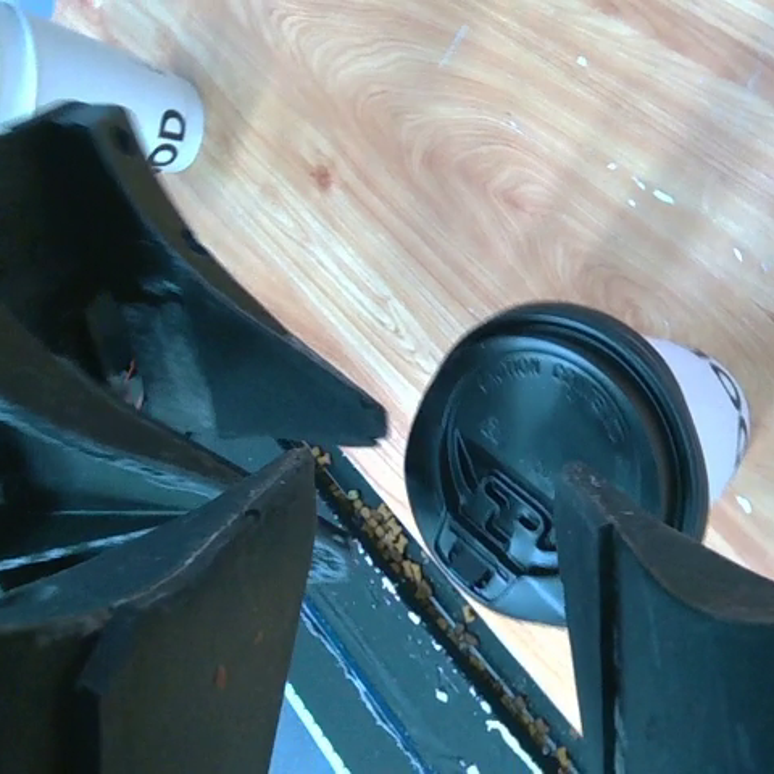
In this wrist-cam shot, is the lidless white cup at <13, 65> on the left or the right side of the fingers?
The answer is left.
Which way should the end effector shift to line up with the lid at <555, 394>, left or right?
Right, that's it.
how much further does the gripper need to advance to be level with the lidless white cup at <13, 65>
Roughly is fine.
10 inches in the pointing direction.
